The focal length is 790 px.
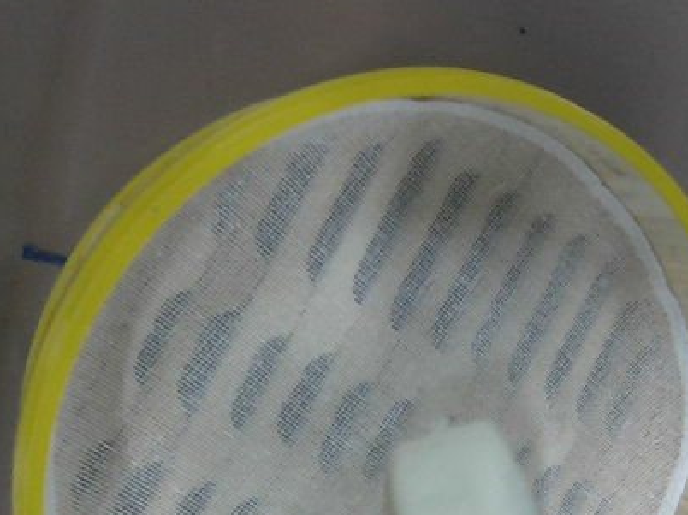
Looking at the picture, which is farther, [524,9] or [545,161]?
[524,9]

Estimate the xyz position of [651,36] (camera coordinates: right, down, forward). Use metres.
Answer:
(0.115, -0.082, 0.297)

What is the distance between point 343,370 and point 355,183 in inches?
2.28

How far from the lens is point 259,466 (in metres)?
0.239

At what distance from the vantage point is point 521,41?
0.923 ft

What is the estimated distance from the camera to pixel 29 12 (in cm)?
23.2

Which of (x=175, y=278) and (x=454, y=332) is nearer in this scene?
(x=175, y=278)

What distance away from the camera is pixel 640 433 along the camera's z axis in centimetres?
25.3

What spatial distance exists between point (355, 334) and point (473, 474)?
2.42 inches

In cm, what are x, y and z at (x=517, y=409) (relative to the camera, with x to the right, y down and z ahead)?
(5.8, 5.1, 26.0)

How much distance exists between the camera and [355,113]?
221 millimetres

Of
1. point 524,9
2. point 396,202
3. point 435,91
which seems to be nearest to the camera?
point 435,91

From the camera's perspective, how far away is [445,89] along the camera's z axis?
0.210 metres

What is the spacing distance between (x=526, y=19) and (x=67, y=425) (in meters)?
0.199

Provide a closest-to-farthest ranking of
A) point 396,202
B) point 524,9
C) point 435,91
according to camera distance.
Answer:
point 435,91 < point 396,202 < point 524,9

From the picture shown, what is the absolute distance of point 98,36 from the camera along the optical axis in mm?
238

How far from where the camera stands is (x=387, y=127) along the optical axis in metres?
0.228

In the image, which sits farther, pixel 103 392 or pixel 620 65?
pixel 620 65

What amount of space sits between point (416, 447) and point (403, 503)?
0.019 m

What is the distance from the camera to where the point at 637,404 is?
0.253m

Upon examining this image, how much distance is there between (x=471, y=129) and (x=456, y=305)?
2.26 inches

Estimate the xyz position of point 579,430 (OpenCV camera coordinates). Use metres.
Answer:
(0.079, 0.058, 0.259)
